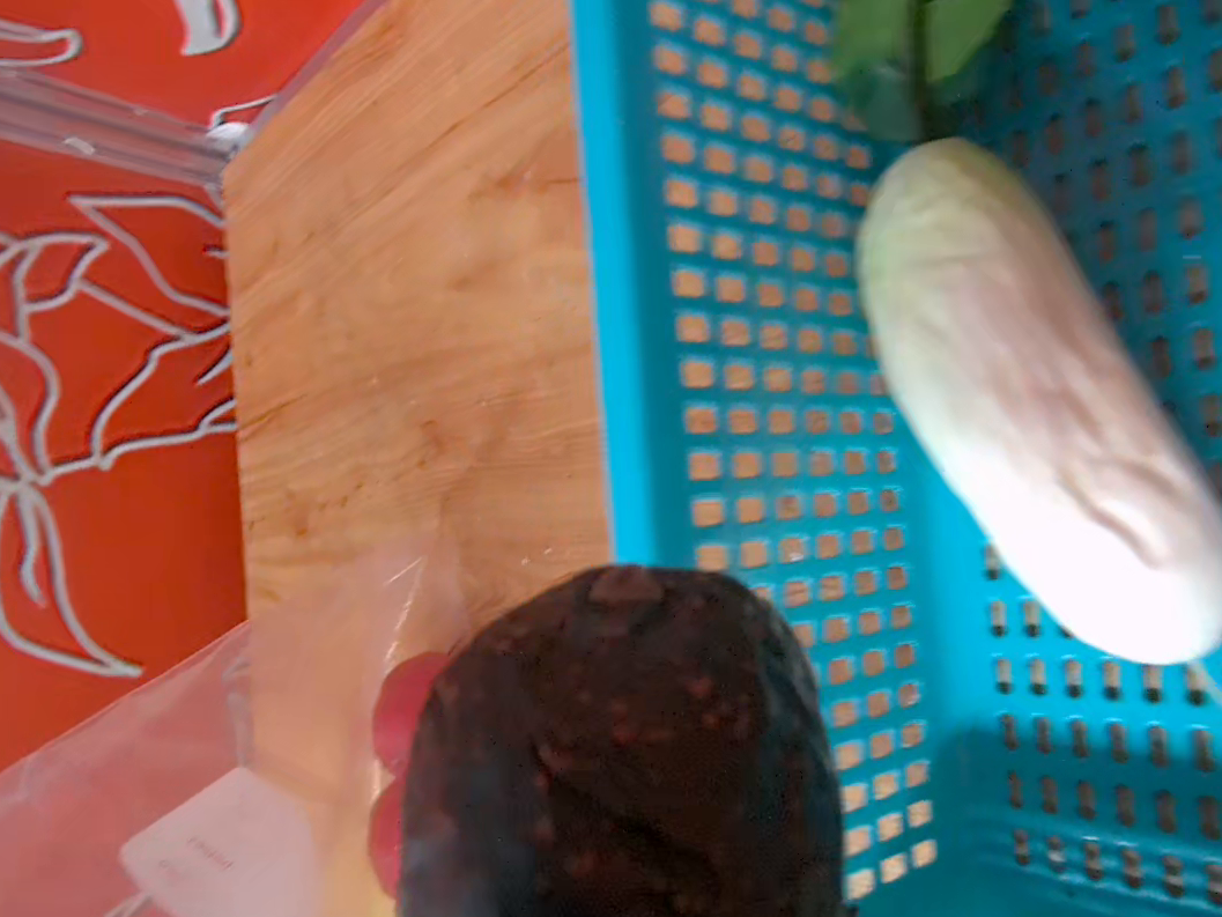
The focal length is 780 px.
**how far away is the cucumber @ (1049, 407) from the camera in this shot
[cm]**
The estimated depth of the cucumber @ (1049, 407) from the camera is 17.2 centimeters.

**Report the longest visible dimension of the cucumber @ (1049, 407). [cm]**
In real life, the cucumber @ (1049, 407) is about 12.7 centimeters long.

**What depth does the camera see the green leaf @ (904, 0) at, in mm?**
Along the camera's viewing axis, the green leaf @ (904, 0) is 205 millimeters out.

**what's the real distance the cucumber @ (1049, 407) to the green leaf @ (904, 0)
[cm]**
The distance from the cucumber @ (1049, 407) to the green leaf @ (904, 0) is 11.2 centimeters.

